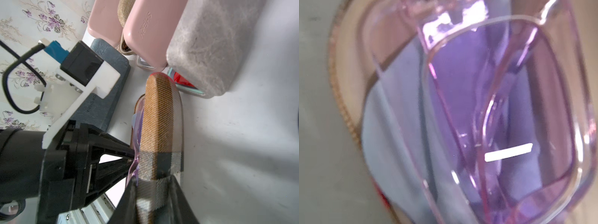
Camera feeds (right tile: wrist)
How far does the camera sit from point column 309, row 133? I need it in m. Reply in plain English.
Point column 309, row 133 lies at roughly 0.075 meters from the camera.
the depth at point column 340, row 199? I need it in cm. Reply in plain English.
Relative to the camera, point column 340, row 199 sits at a depth of 8.5 centimeters.
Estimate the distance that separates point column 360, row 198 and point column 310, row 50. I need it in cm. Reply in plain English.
Point column 360, row 198 and point column 310, row 50 are 4.7 centimeters apart.
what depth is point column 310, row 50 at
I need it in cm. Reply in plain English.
The camera is separated from point column 310, row 50 by 6.8 centimeters.
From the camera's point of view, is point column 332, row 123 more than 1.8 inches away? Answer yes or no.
yes
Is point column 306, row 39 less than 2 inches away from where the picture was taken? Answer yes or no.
no
